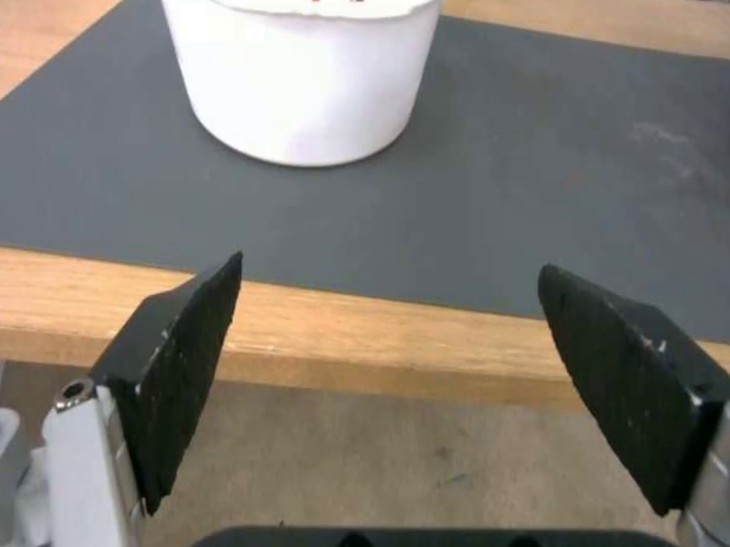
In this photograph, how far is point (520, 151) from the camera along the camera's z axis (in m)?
0.33

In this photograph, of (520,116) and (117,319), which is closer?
(117,319)

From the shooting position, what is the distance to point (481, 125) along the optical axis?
1.147 feet

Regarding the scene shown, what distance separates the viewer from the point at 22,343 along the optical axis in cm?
18.8

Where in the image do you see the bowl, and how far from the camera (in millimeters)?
[304,78], 234 millimeters

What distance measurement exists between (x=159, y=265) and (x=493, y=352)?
0.19 m

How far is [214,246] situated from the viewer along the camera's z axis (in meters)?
0.23

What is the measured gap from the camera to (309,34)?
0.22 m

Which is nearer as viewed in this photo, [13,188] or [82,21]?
[13,188]

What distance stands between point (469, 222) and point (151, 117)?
0.25m

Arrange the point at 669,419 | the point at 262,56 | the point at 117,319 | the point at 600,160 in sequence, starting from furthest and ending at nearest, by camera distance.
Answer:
the point at 600,160 > the point at 262,56 > the point at 117,319 > the point at 669,419

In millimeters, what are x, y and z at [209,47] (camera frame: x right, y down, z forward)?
(-96, -105, 236)

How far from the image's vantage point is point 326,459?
0.92m

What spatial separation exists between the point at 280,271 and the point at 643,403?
0.18 m

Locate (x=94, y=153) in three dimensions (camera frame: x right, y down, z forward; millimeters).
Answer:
(-188, -63, 263)

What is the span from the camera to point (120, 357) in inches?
3.09

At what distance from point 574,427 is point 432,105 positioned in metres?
0.96

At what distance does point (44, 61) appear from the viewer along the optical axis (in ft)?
1.06
